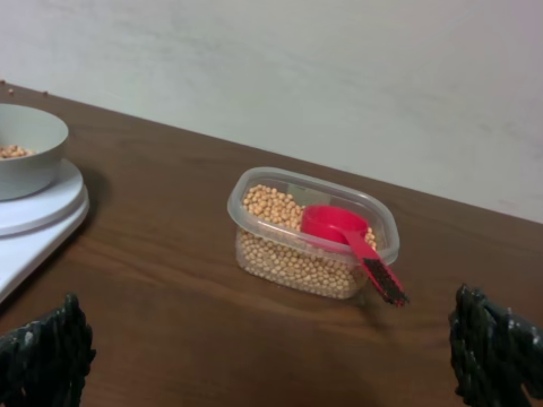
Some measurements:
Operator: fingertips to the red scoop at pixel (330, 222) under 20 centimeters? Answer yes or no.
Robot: No.
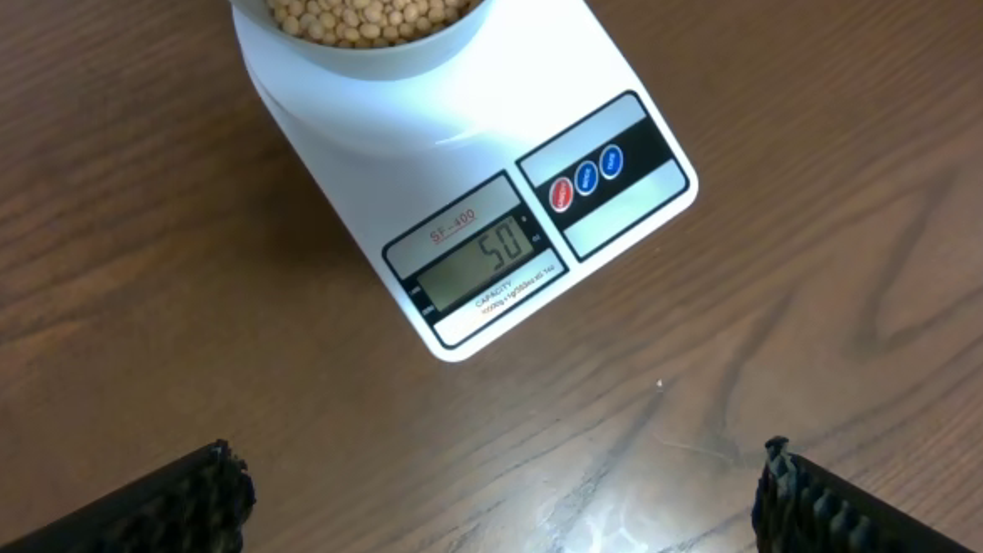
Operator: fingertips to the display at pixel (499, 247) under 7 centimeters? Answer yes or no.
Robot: No.
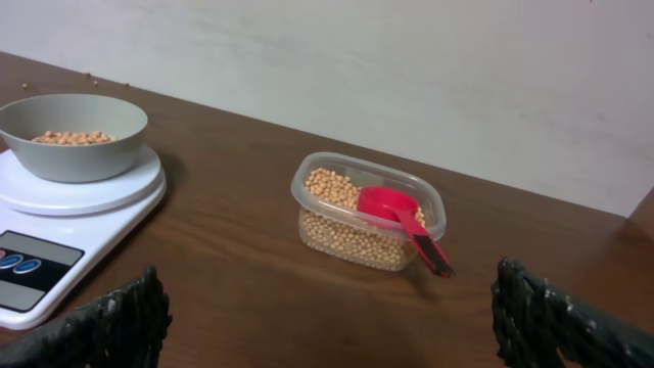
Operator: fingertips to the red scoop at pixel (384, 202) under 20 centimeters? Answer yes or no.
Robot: No.
